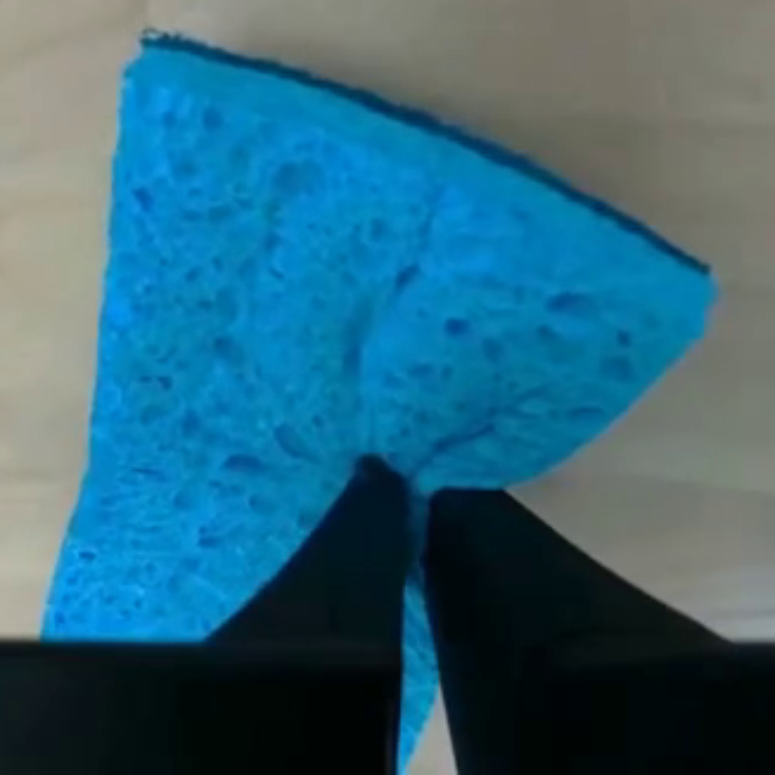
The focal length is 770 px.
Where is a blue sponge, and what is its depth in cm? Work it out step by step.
Pixel: (380, 297)
Opposite edges: (101, 335), (622, 411)
Span in pixels = sqrt((622 - 101)**2 + (411 - 335)**2) = 527 px
Real span ~ 6.6 cm
Distance = focal length * real span / span in pixels = 770 * 6.6 / 527 = 9.6 cm
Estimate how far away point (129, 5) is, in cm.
7.9
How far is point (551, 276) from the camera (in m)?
0.08
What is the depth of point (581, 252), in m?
0.08
